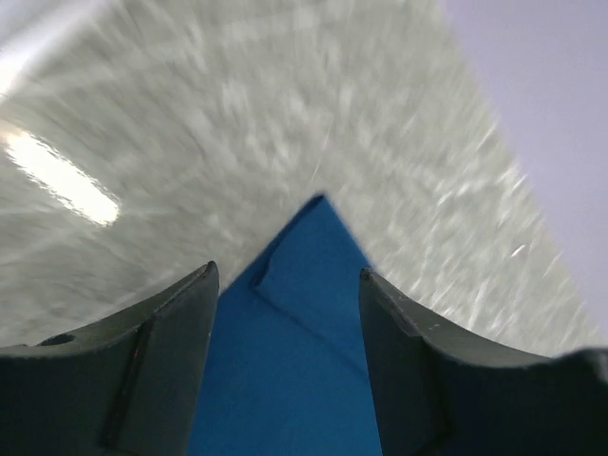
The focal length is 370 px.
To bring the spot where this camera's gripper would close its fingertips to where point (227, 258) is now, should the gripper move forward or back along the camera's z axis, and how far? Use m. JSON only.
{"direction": "forward", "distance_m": 0.118}

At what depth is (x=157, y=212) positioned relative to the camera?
0.781 ft

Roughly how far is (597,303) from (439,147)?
1.706ft

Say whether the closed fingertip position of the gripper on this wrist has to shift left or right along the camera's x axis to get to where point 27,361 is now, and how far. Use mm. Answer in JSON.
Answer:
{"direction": "left", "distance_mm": 30}

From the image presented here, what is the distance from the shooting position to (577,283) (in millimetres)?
654

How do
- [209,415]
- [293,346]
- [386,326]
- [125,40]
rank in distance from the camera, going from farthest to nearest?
[293,346] > [209,415] > [125,40] > [386,326]

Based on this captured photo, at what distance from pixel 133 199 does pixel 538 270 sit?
57.9cm

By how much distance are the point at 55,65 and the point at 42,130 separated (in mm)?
38

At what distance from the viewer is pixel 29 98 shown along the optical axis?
198 mm

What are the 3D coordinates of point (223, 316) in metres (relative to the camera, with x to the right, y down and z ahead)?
(-0.056, 0.061, 0.264)

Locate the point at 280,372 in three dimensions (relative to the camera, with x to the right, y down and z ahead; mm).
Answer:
(-17, 112, 293)

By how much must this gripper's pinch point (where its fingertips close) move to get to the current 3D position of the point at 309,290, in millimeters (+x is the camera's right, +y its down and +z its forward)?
(11, 31, 153)

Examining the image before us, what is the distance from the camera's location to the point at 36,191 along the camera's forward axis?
200 millimetres

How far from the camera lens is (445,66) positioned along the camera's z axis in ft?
1.356

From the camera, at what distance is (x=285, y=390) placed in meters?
0.296

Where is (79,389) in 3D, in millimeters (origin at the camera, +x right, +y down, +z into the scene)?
(-36, 25, 59)

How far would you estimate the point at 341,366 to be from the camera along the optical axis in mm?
328

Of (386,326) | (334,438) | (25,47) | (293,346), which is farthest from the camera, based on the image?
(334,438)

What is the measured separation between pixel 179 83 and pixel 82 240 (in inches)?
4.61

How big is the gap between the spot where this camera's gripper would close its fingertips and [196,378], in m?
0.051

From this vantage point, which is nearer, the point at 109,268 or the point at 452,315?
the point at 109,268

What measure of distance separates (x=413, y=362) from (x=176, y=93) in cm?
22.9

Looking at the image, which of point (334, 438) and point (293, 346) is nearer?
point (293, 346)

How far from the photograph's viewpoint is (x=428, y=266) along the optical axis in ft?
1.330

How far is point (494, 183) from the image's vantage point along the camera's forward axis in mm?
483

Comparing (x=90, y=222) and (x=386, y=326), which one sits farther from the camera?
(x=90, y=222)

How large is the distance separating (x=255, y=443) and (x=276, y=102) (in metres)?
0.262
